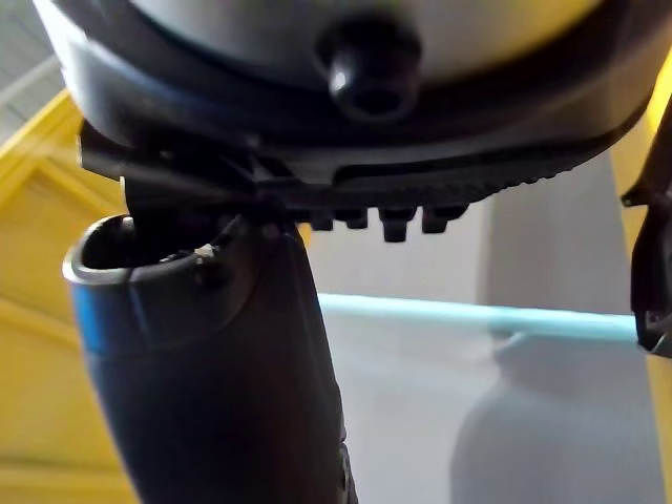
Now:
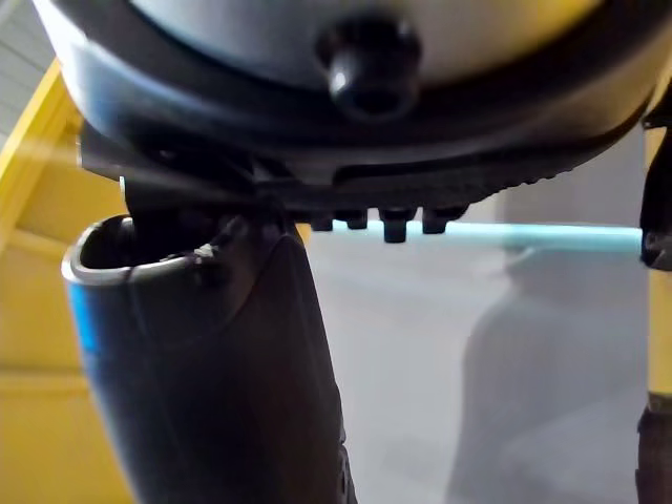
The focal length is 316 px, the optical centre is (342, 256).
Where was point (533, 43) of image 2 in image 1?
on the gripper
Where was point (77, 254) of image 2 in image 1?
on the gripper
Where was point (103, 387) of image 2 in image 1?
on the gripper
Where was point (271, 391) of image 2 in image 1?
on the gripper
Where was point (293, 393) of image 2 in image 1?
on the gripper
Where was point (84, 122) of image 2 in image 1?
on the gripper
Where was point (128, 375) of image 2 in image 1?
on the gripper
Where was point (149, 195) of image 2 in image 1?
on the gripper
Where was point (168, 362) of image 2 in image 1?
on the gripper
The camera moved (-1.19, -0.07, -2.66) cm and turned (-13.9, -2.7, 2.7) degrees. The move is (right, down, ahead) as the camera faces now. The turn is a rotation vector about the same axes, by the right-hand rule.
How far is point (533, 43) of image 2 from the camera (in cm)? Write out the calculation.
In image 1: it moves with the camera, so can't triangulate
Estimated depth ≈ 5.0 cm
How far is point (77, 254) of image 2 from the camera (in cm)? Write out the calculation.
In image 1: it moves with the camera, so can't triangulate
Estimated depth ≈ 6.5 cm
